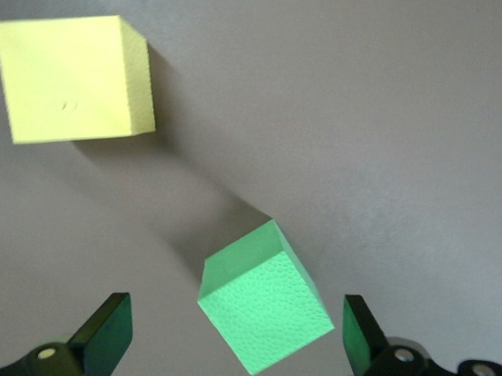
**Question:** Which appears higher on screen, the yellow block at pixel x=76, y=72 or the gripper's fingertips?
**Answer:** The yellow block at pixel x=76, y=72

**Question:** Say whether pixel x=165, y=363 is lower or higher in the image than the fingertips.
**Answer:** Lower

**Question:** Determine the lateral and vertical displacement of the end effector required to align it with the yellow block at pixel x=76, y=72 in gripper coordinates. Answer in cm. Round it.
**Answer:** 8 centimeters left, 11 centimeters up

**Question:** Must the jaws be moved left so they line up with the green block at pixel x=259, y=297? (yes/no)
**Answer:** No

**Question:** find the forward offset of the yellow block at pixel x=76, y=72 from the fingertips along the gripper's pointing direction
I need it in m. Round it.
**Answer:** 0.03 meters

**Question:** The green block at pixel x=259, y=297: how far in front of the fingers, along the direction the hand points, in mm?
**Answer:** 45 millimeters

